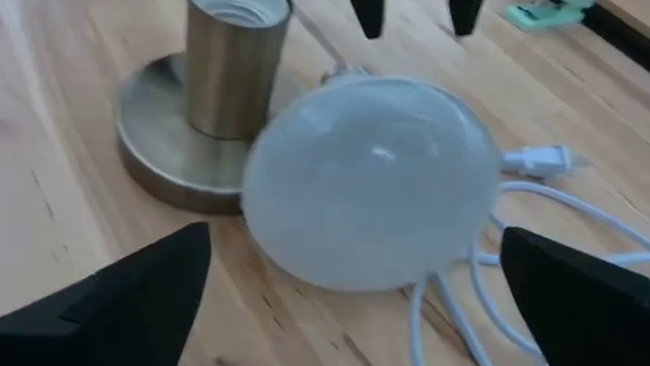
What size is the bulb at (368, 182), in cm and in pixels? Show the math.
Real span ≈ 9.4 cm
Opposite edges: (244, 177), (497, 189)
Apparent span = √((497 − 244)² + (189 − 177)²) = 253 px
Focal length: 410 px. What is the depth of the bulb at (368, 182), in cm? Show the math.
Depth = focal length × real span ÷ apparent span = 410 × 9.4 ÷ 253 = 15.2 cm
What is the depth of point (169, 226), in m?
0.179
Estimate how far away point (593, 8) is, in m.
0.456
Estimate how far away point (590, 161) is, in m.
0.302
